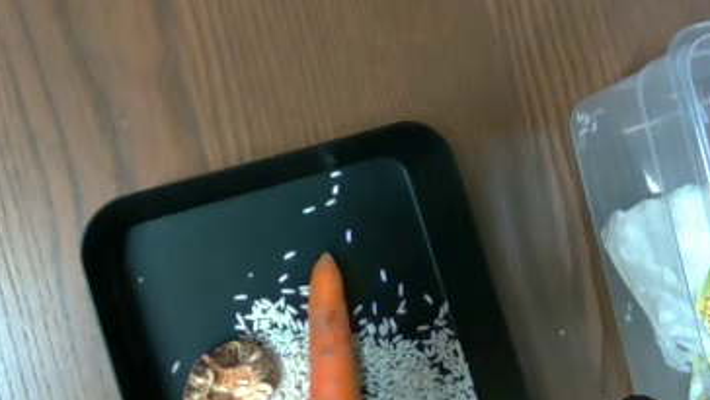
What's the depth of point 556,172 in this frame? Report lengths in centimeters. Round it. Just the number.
39

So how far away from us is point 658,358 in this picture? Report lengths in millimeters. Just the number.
369

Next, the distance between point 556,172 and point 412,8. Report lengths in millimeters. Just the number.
130

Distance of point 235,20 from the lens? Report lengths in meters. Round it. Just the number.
0.34

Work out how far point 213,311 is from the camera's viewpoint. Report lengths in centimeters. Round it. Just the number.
32

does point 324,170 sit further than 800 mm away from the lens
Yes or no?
No

